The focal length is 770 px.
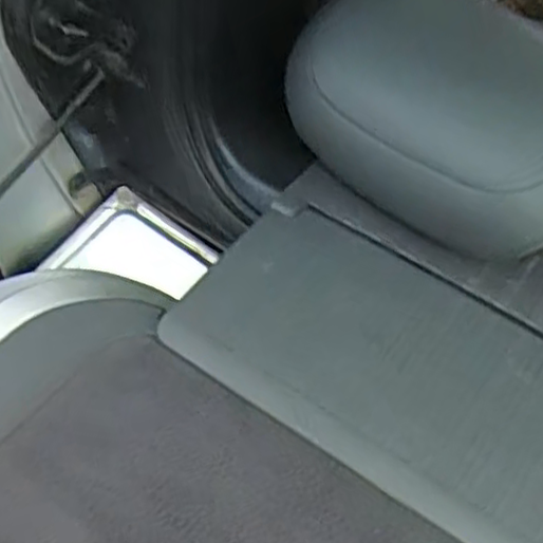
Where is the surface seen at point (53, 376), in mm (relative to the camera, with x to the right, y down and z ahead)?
(-145, 70, 501)

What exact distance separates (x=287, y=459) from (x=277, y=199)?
8.82 inches

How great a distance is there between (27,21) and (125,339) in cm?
21.8

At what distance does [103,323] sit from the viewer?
1.766 feet

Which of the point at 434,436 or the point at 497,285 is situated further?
the point at 497,285

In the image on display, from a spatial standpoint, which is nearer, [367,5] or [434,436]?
[434,436]

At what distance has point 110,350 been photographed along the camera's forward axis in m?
0.52

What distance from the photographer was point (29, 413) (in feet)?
1.57

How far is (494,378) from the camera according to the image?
51.6cm

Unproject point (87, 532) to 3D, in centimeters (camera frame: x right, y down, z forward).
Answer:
(-10.6, 15.1, 42.9)

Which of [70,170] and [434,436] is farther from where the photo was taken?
[70,170]

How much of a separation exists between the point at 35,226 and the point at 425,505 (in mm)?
390

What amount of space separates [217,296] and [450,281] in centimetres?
17.1

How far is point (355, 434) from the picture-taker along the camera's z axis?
1.600 feet

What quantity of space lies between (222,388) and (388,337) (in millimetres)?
117

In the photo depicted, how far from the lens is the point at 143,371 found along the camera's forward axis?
1.660ft

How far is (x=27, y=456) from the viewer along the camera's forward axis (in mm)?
458

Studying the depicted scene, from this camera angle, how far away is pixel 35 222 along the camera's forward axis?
2.105ft

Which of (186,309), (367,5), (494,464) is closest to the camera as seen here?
(494,464)

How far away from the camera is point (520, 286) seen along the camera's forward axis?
0.57 m

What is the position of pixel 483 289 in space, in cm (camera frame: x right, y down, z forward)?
(15.1, 1.4, 56.9)

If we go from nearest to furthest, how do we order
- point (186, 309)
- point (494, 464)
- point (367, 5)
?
point (494, 464) < point (186, 309) < point (367, 5)

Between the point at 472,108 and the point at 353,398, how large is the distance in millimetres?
279
